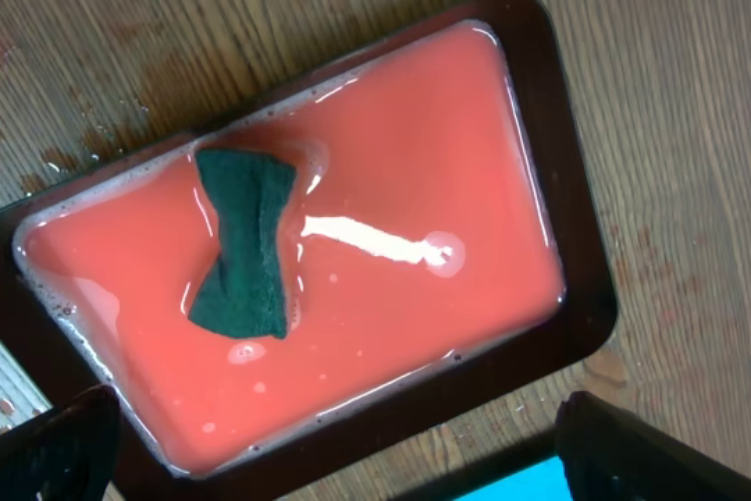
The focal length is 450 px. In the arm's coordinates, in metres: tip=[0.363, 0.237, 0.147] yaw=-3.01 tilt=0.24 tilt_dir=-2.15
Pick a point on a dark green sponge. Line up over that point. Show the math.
Dark green sponge: pixel (244, 242)
Spot straight below the gripper: (296, 241)
Gap right in the image ~ -0.024 m
Gap up in the image ~ 0.006 m
Image right, in the arm's axes = (cos(yaw), sin(yaw)) = (cos(-3.01), sin(-3.01)) = (-0.991, -0.131)
Image up, in the arm's axes = (-sin(yaw), cos(yaw)) = (0.131, -0.991)
Move = gap right * image right + gap up * image up = -0.024 * (-0.991, -0.131) + 0.006 * (0.131, -0.991) = (0.025, -0.003) m
Goal = tip + move = (0.363, 0.237) + (0.025, -0.003) = (0.388, 0.234) m
Distance to move = sqrt(0.025**2 + (-0.003)**2) = 0.025 m
Lined up already (within 0.02 m)? 0.025 >= 0.02, so no
